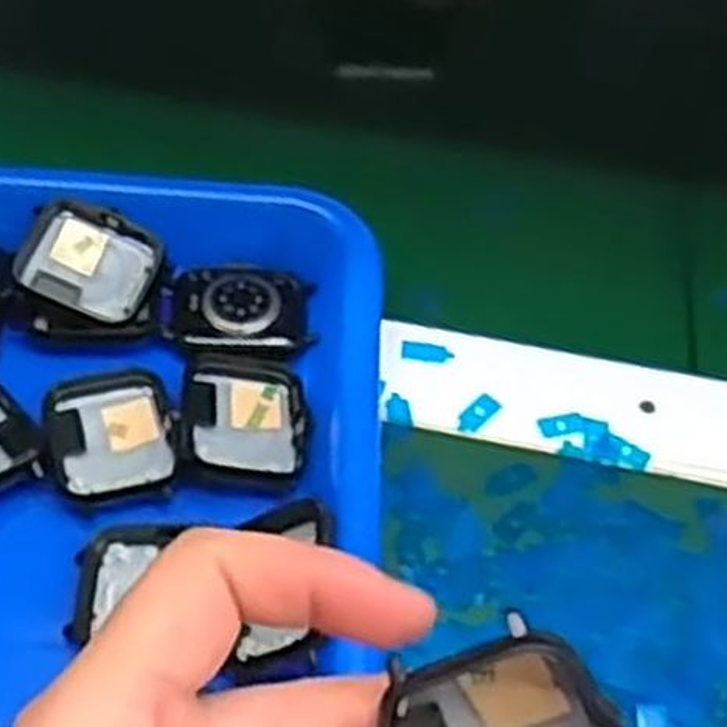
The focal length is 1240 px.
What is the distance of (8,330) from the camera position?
0.386 meters

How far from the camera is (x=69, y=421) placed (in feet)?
1.206

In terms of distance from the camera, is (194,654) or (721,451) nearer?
(194,654)

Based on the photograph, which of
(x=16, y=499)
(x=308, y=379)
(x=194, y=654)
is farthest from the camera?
(x=308, y=379)

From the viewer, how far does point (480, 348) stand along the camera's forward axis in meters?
0.409

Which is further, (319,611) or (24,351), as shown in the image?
(24,351)

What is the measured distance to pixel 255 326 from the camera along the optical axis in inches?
15.40

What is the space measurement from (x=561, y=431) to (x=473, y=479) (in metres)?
0.034

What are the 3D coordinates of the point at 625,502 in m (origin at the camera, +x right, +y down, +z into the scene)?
(0.077, 0.041, 0.381)

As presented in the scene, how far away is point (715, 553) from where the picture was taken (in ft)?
1.228

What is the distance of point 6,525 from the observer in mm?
345

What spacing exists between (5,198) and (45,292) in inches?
1.59

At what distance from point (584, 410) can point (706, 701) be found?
9.6cm

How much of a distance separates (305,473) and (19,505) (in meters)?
0.083

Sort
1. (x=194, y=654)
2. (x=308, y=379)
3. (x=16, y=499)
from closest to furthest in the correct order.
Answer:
(x=194, y=654) < (x=16, y=499) < (x=308, y=379)

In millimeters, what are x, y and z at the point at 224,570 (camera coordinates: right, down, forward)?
(-25, 37, 223)

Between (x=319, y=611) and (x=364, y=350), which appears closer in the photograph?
(x=319, y=611)

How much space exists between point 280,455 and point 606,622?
103 mm

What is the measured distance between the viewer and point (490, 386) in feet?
1.315

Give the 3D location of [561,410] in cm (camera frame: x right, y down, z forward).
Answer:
(6.2, 1.5, 39.8)

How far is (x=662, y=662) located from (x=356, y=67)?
0.848m

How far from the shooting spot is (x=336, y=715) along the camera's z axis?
0.228 m

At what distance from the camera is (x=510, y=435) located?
39.1 centimetres
